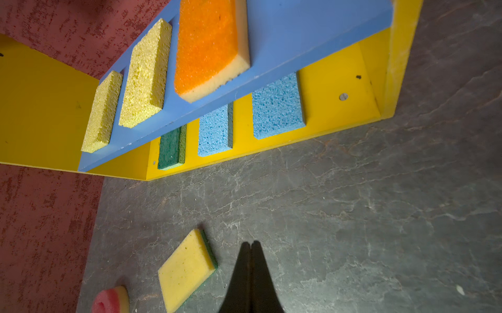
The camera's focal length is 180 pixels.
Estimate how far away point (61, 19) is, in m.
0.403
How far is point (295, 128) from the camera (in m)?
0.244
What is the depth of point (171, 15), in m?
0.246
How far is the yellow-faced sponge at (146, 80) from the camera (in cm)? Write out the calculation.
Real span ≈ 12.6 cm
Endpoints: (139, 123), (158, 20)
Apparent span = √((158 − 139)² + (123 − 20)²) = 105 px
Depth = focal length × real span ÷ apparent span = 180 × 12.6 ÷ 105 = 21.6 cm
